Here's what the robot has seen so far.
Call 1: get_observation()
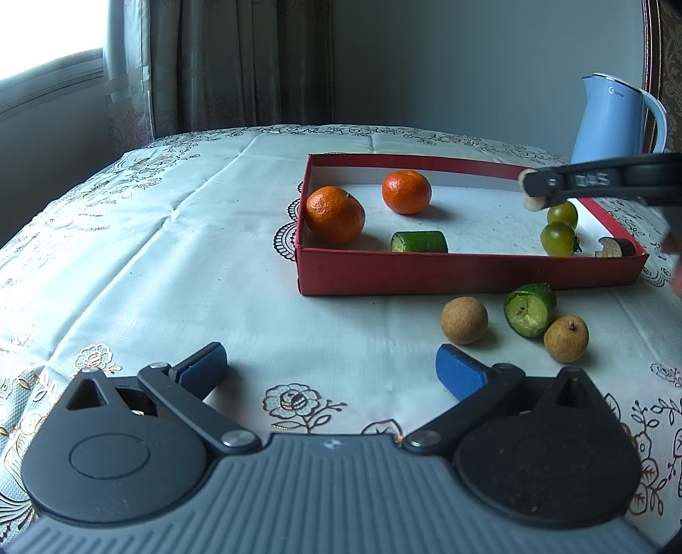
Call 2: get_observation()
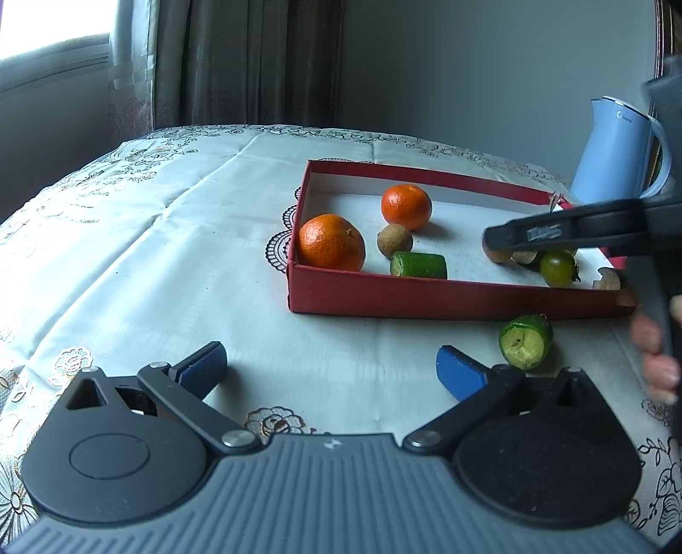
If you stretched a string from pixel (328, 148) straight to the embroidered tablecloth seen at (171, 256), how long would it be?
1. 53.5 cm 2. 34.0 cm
2. 34.0 cm
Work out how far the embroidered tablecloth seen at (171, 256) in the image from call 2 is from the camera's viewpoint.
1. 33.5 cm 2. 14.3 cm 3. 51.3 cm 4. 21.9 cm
4. 21.9 cm
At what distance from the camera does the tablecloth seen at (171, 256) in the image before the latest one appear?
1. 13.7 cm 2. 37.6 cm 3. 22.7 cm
3. 22.7 cm
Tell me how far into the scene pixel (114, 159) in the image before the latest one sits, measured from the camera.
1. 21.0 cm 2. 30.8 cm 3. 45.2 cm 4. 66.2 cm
4. 66.2 cm
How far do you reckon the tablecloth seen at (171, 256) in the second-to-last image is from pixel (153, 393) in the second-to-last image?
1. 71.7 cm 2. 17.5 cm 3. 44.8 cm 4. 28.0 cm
2. 17.5 cm
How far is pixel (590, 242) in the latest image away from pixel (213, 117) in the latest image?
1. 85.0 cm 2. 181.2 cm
1. 85.0 cm
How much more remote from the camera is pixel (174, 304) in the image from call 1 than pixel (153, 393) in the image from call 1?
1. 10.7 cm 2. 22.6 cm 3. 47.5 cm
1. 10.7 cm
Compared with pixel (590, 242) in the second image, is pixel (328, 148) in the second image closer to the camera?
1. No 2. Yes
1. No
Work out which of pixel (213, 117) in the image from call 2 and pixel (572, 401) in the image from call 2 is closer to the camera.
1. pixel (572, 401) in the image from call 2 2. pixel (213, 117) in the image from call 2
1. pixel (572, 401) in the image from call 2
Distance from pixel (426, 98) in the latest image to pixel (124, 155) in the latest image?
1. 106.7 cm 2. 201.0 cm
1. 106.7 cm
